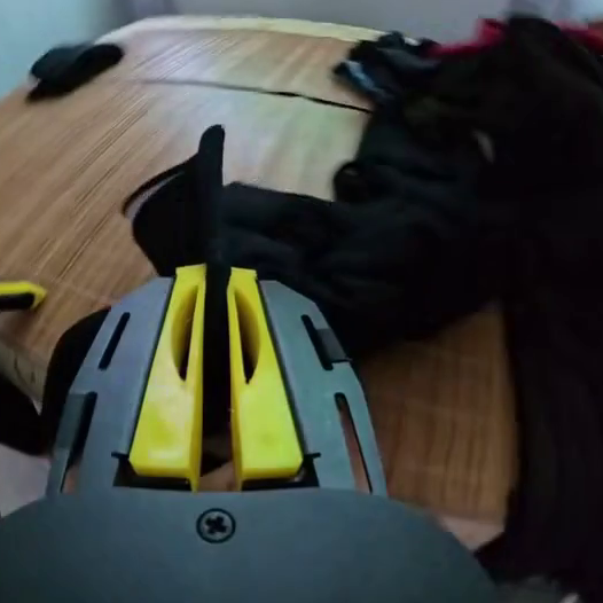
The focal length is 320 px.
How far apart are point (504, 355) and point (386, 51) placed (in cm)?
71.3

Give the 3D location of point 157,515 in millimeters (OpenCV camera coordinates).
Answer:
(-22, 37, 44)

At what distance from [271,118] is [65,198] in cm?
47.0

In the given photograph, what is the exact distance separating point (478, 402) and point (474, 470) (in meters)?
0.082

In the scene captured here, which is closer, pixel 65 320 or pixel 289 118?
pixel 65 320

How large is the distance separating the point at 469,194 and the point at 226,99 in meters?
0.595

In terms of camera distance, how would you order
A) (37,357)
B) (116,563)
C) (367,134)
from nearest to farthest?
(116,563) < (37,357) < (367,134)

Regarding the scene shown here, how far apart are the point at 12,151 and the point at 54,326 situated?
2.097ft

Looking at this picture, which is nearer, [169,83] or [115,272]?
[115,272]

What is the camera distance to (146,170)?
527 millimetres

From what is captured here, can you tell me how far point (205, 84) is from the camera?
28.95 inches

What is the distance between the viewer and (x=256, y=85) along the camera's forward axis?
739 millimetres

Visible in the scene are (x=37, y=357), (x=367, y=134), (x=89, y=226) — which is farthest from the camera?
(x=367, y=134)

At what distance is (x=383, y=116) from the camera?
2.187 feet

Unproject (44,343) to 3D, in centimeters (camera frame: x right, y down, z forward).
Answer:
(-34.0, 6.1, 33.6)

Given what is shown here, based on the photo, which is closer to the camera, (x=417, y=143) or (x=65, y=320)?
(x=65, y=320)

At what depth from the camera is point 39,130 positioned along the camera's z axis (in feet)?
2.001

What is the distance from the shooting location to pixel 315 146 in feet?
1.968

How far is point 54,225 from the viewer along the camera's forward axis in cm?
44.3

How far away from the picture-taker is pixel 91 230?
0.441m

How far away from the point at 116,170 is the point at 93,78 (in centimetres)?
66.3

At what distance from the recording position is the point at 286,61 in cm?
85.2

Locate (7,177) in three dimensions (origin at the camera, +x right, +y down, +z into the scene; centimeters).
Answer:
(-67.7, -29.8, 50.5)
